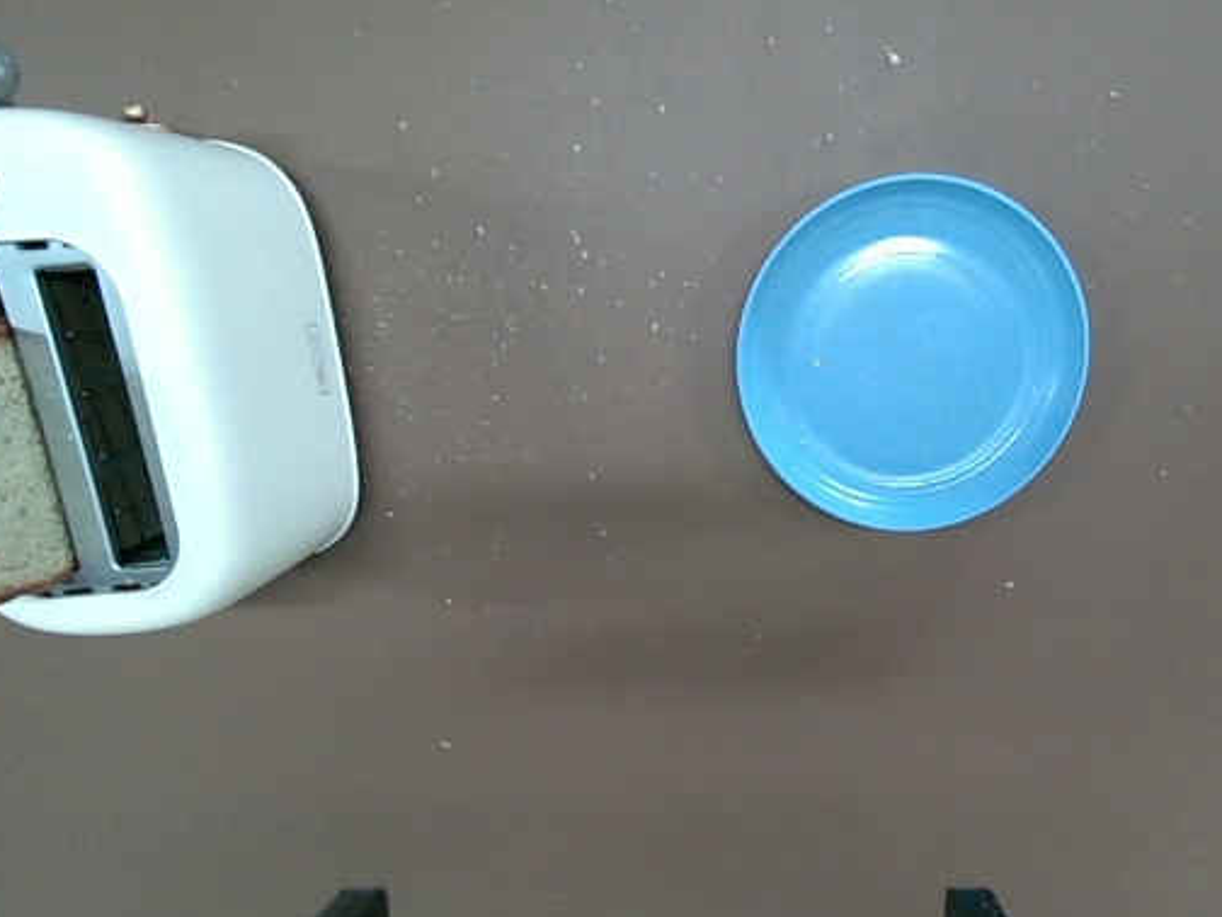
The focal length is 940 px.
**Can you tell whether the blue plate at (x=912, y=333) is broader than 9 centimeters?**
Yes

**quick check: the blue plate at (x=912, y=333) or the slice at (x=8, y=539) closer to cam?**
The closer one is the slice.

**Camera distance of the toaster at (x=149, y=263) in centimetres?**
Depth: 37.9 centimeters.

